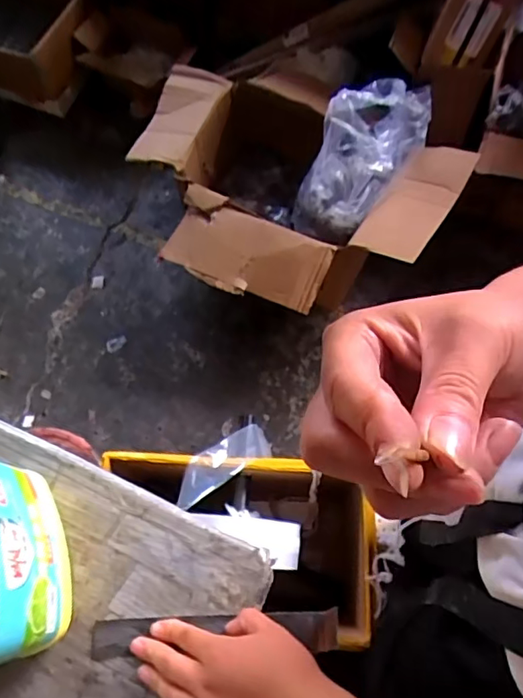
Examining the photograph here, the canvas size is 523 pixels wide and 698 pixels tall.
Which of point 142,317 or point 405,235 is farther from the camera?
point 142,317

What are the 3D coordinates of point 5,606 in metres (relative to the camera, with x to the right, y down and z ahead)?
(-0.169, 0.170, 0.352)

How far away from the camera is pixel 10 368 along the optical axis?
139.6 centimetres

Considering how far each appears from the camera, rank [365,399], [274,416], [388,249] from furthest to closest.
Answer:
[274,416]
[388,249]
[365,399]

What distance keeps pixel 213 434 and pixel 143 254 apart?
1.734 feet

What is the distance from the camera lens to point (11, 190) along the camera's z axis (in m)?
1.567

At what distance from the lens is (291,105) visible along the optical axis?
4.335 feet

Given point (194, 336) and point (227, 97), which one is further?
point (194, 336)

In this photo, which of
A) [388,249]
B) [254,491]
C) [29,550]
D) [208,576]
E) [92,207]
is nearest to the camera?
[29,550]

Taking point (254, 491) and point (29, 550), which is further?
point (254, 491)

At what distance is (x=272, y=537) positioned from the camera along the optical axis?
2.861 feet

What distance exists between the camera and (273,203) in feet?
4.767

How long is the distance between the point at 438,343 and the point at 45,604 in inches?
14.54

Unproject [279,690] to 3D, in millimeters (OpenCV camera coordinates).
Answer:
(12, 237, 371)

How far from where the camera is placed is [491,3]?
110.8 cm

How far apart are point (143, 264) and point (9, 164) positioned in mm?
526

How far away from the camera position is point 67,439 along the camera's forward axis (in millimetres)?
1088

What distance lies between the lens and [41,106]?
1586mm

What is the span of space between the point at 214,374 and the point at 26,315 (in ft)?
1.767

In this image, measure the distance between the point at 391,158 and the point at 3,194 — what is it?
3.749 ft

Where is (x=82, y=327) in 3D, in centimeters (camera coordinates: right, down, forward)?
(-48.6, -5.9, 144.6)

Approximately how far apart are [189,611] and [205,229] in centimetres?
89.3

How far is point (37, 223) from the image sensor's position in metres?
1.524
